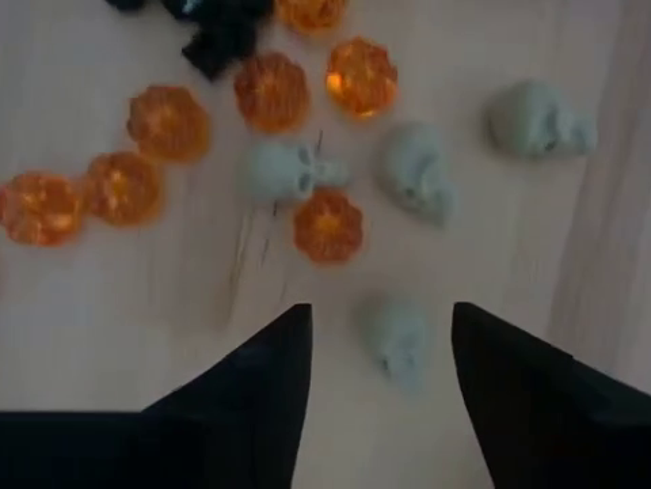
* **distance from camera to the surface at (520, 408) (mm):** 72
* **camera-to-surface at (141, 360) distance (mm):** 148
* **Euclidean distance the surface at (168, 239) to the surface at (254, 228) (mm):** 28
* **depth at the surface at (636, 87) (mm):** 150
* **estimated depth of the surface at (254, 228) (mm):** 147
